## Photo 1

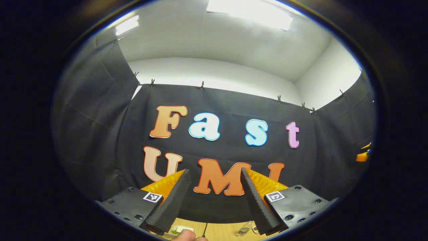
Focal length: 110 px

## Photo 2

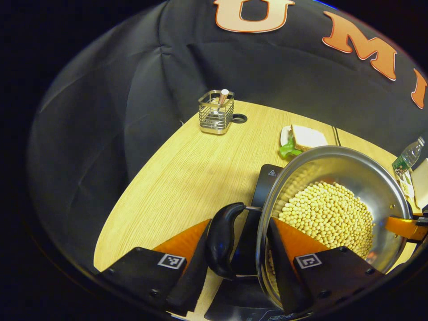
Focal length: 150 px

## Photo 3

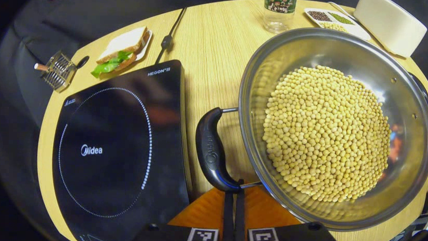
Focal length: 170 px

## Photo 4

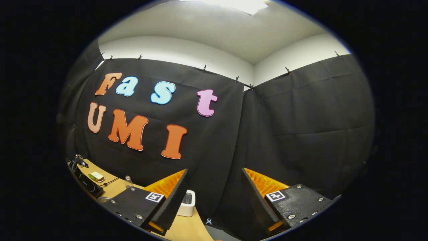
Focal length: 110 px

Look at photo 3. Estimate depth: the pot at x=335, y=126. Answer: approximately 0.115 m
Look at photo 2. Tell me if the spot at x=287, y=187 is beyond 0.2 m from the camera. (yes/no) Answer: no
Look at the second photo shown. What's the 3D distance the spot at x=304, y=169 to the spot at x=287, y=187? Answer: approximately 0.034 m
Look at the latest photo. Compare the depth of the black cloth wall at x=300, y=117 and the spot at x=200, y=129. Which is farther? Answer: the spot at x=200, y=129
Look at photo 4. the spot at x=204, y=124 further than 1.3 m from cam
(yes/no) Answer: no
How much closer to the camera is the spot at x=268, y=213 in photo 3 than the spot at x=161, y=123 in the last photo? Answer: 0.765 m
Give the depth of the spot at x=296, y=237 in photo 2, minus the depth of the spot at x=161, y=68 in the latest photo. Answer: -0.876 m
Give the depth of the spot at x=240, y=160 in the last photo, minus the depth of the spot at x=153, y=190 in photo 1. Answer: 0.782 m
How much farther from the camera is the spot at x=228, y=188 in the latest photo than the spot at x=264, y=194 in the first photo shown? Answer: 0.722 m
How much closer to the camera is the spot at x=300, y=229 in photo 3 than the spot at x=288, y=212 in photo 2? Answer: 0.093 m
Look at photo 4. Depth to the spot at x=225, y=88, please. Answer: approximately 1.100 m
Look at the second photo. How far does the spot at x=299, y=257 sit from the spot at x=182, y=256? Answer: approximately 0.073 m
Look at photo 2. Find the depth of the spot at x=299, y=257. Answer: approximately 0.053 m
